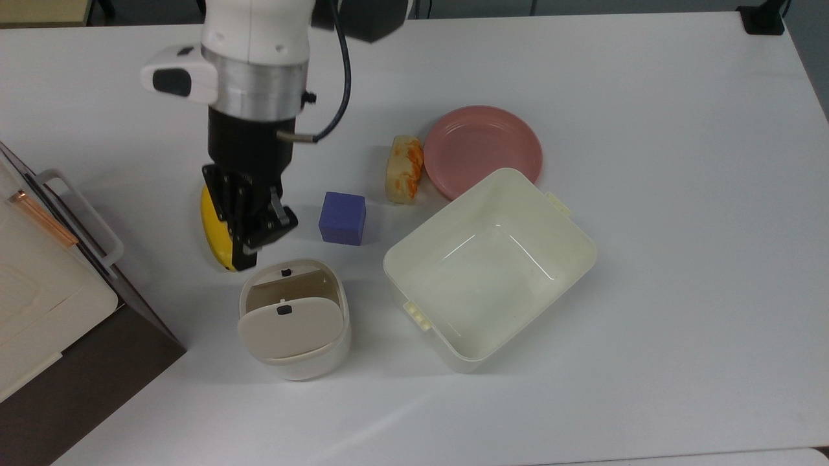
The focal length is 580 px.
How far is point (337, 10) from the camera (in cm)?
51.5
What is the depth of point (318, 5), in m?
0.511
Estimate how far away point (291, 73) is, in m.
0.468
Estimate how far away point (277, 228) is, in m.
0.524
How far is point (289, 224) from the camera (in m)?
0.532
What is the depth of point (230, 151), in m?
0.495
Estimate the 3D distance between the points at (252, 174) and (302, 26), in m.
0.133
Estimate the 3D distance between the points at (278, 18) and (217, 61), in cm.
6.1
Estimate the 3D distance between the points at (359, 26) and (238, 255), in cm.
25.4
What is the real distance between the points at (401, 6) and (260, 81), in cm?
15.5
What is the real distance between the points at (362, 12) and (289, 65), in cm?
9.7
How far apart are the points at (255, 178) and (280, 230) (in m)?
0.053
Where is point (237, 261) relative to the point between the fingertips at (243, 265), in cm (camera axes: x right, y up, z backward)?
-0.1, 0.5, 1.7
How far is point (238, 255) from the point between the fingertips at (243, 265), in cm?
2.4
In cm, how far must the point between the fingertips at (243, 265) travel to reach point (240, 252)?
2.7
